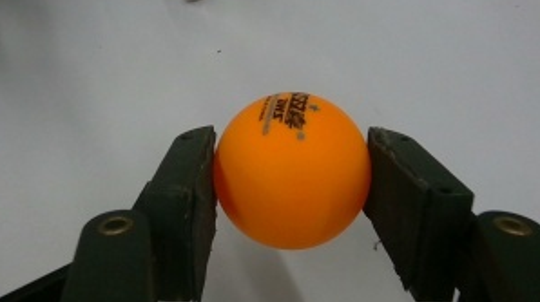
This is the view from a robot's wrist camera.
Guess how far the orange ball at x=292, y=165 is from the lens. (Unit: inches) Approximately 2.8 in
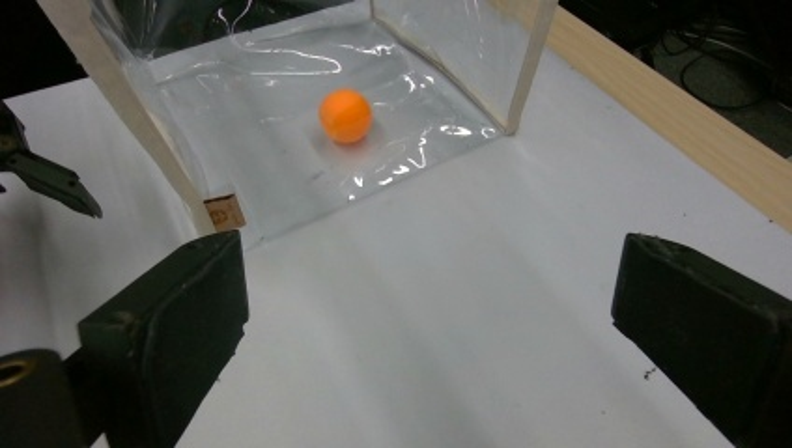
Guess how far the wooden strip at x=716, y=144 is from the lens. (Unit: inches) Approximately 14.0 in
